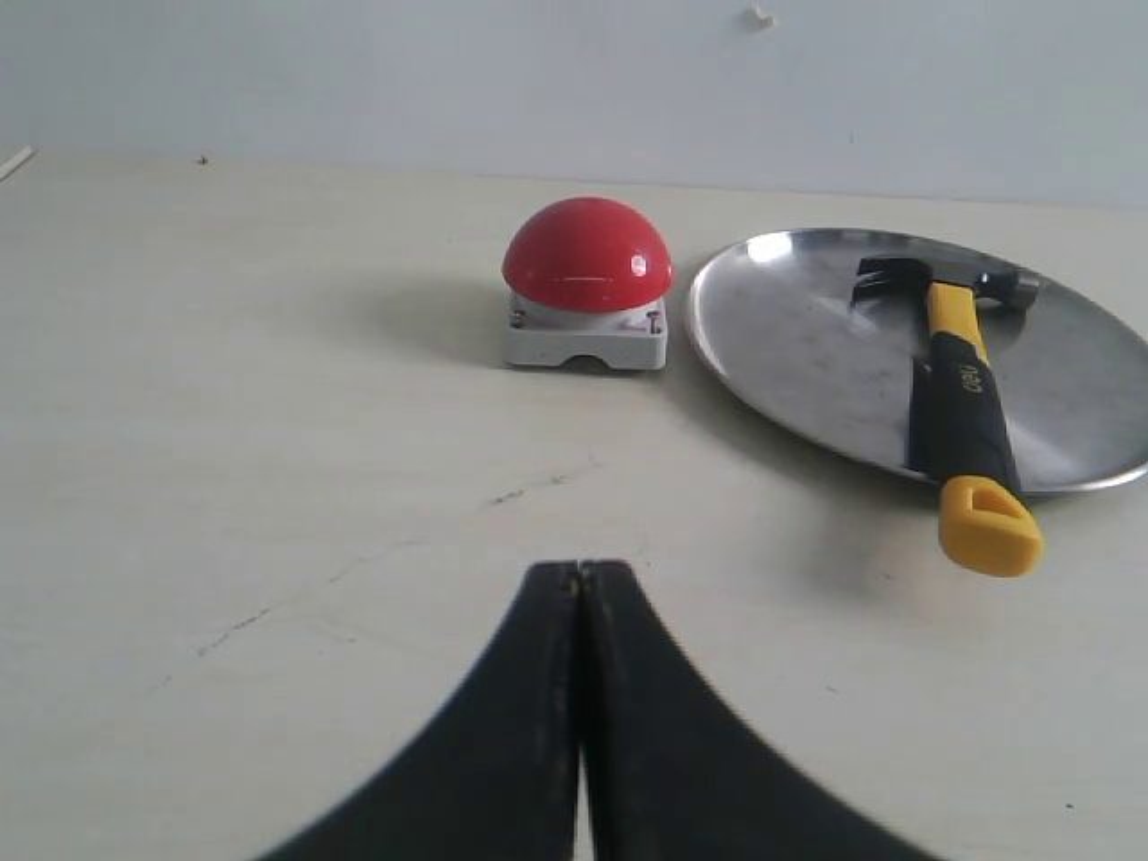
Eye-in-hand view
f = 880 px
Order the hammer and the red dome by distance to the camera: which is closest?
The hammer
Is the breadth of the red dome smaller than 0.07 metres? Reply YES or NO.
NO
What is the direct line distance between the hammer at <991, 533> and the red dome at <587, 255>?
About 0.221 metres
